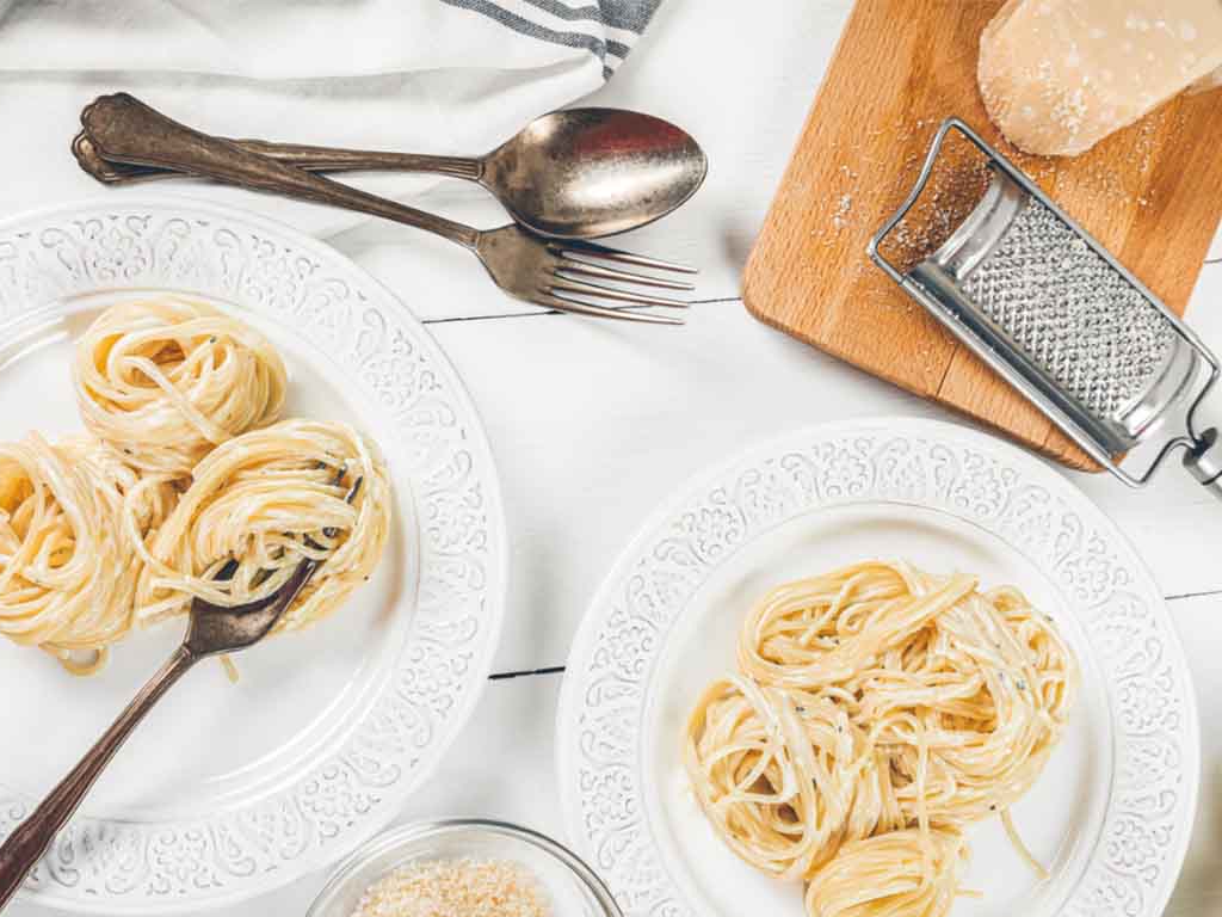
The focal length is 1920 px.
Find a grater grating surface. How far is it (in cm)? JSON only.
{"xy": [1072, 313], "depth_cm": 65.5}
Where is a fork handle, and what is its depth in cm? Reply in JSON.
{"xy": [234, 162], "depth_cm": 63.5}
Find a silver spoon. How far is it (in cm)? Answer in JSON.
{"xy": [525, 171], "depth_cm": 65.0}
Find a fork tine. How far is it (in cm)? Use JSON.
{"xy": [604, 309], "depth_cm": 65.7}
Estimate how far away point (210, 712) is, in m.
0.644
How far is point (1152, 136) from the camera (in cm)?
67.5
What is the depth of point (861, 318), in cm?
66.2
